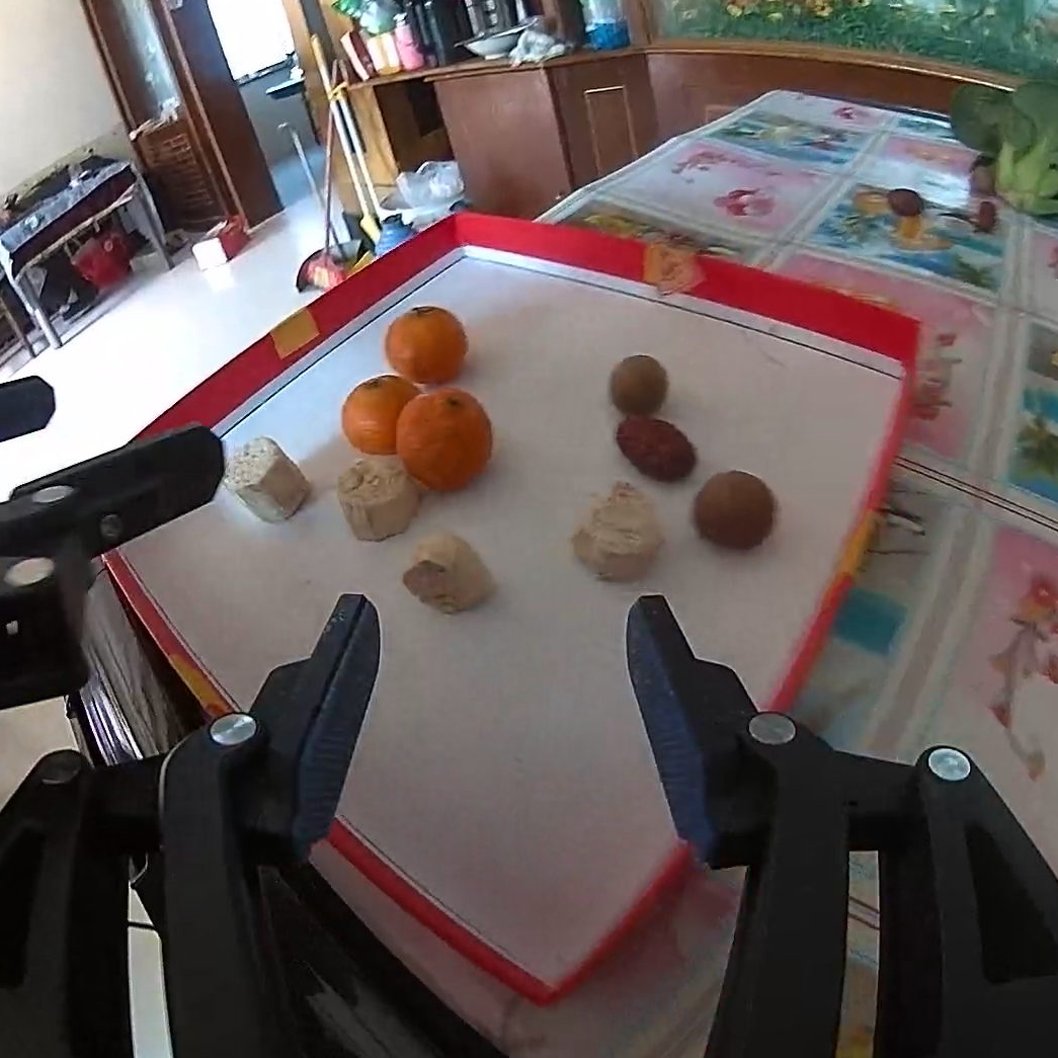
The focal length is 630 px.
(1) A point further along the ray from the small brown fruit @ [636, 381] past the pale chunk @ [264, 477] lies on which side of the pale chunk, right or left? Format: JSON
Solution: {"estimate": "left"}
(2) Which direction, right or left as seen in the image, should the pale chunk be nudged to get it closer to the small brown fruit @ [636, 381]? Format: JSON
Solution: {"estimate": "right"}
